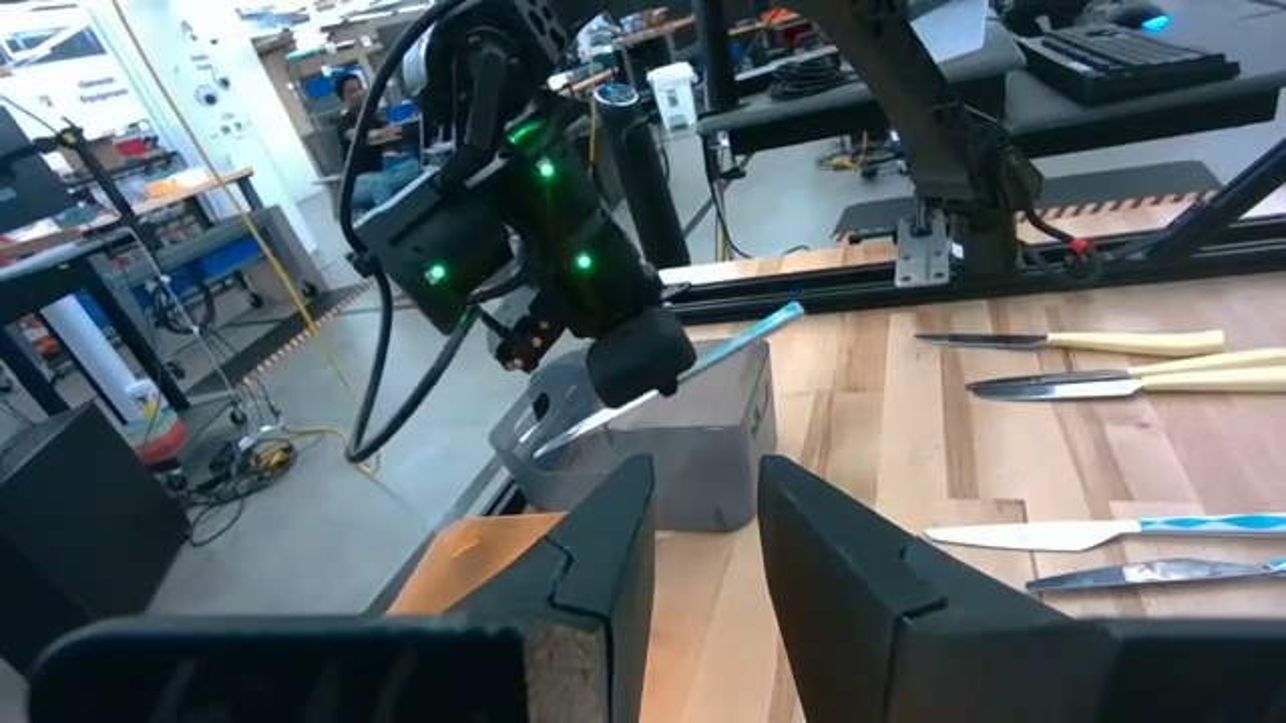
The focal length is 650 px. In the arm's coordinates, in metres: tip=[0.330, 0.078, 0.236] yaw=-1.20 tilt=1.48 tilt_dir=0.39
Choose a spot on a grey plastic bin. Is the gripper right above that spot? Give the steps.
Grey plastic bin: pixel (704, 430)
Going straight down, the gripper lands: below the picture
Offset right in the picture ≈ -0.015 m
Offset up in the picture ≈ 0.267 m
Picture right, in the arm's axes = (cos(yaw), sin(yaw)) = (cos(-1.20), sin(-1.20)) = (0.362, -0.932)
Picture up, in the arm's axes = (-sin(yaw), cos(yaw)) = (0.932, 0.362)
Move = offset right × picture right + offset up × picture up = -0.015 × (0.362, -0.932) + 0.267 × (0.932, 0.362) = (0.243, 0.111) m
New position = tip + move = (0.330, 0.078) + (0.243, 0.111) = (0.573, 0.189) m
Distance to move = √(0.243² + 0.111²) = 0.267 m
Lined up (within 0.02 m)? 0.267 ≥ 0.02, so no
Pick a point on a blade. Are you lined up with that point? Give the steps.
Blade: pixel (1025, 535)
Going straight down, the gripper lands: below the picture
Offset right in the picture ≈ 0.154 m
Offset up in the picture ≈ 0.208 m
Picture right, in the arm's axes = (cos(yaw), sin(yaw)) = (cos(-1.20), sin(-1.20)) = (0.362, -0.932)
Picture up, in the arm's axes = (-sin(yaw), cos(yaw)) = (0.932, 0.362)
Move = offset right × picture right + offset up × picture up = 0.154 × (0.362, -0.932) + 0.208 × (0.932, 0.362) = (0.250, -0.068) m
New position = tip + move = (0.330, 0.078) + (0.250, -0.068) = (0.580, 0.010) m
Distance to move = √(0.250² + (-0.068)²) = 0.259 m
Lined up (within 0.02 m)? 0.259 ≥ 0.02, so no
